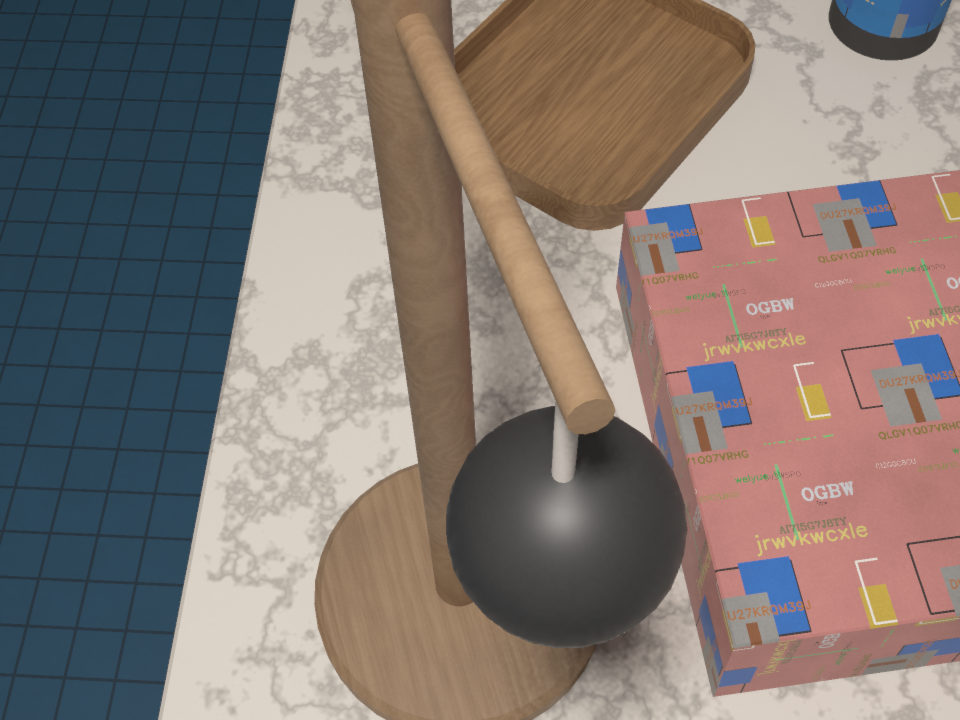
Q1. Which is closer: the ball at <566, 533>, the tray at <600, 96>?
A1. The ball

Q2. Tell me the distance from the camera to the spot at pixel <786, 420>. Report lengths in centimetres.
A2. 45.7 centimeters

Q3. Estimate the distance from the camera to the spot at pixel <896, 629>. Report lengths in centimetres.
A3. 42.1 centimeters

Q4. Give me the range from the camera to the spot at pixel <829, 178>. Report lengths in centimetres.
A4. 58.3 centimeters

